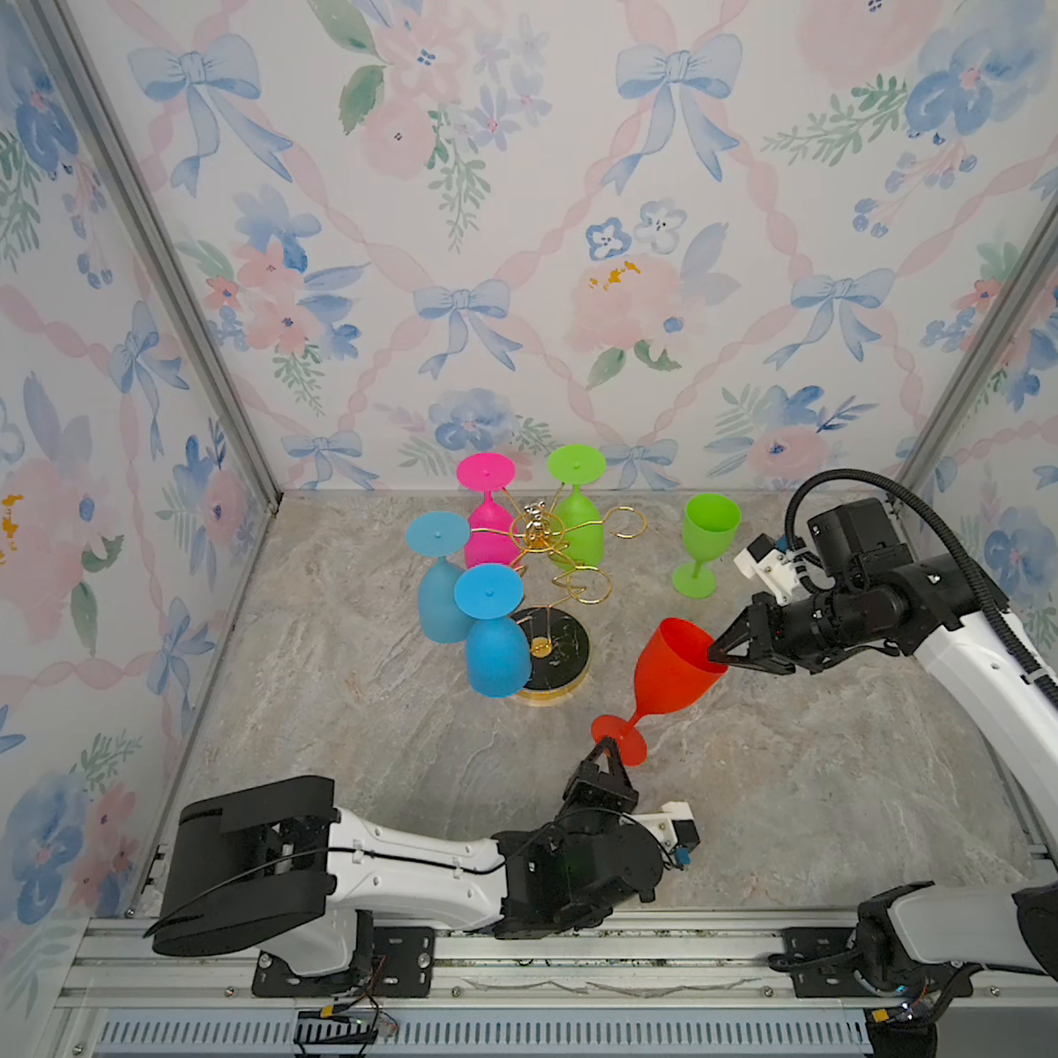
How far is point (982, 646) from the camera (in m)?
0.485
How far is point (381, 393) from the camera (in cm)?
110.2
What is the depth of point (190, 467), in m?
1.016
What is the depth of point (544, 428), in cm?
116.1
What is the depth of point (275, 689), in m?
0.983
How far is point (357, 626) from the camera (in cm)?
105.4
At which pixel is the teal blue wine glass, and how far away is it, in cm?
(440, 535), 77.3 cm
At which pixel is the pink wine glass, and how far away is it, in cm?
(493, 536), 77.5 cm
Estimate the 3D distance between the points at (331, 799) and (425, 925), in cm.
12.9
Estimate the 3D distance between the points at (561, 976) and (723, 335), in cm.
90.7
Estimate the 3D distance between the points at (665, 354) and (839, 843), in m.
0.747
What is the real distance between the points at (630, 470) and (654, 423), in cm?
11.2
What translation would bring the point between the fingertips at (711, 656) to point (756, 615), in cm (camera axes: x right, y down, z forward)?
3.2, -5.0, -5.7
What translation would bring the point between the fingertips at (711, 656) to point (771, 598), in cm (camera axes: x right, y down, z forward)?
4.3, -6.8, -7.0
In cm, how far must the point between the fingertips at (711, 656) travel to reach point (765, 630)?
10.8
